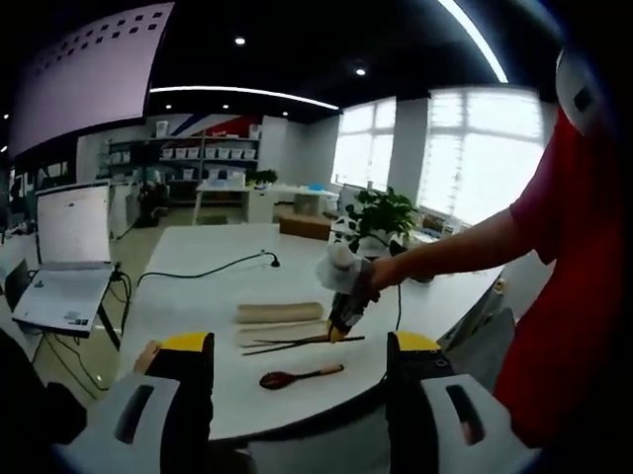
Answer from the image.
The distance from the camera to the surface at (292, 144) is 5.74 m.
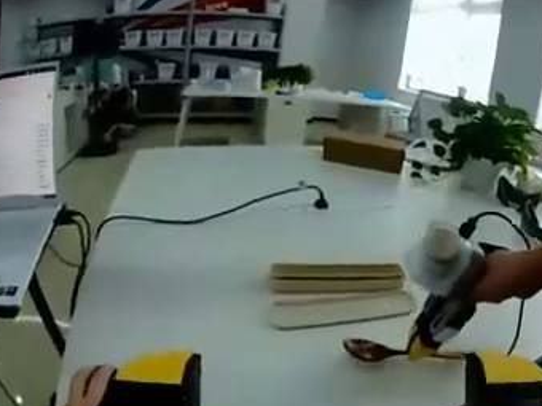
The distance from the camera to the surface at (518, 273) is 0.28 m.
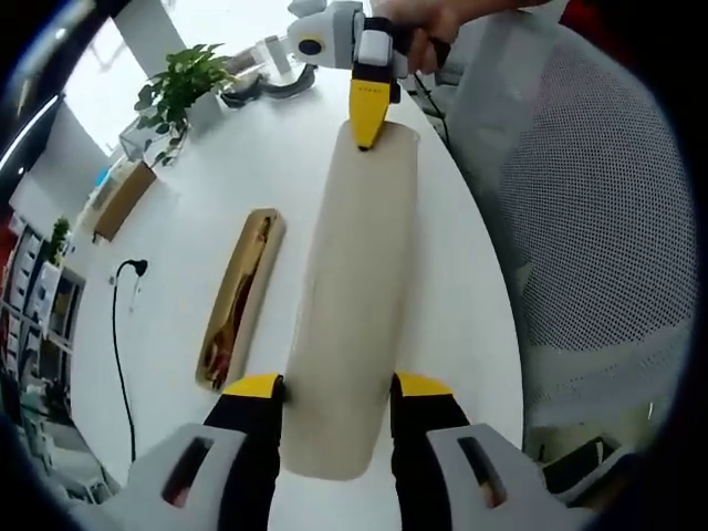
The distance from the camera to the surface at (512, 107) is 0.18 m.
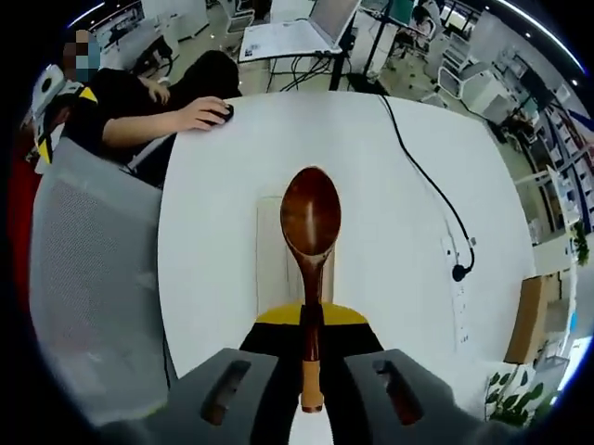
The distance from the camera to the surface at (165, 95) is 0.51 m.
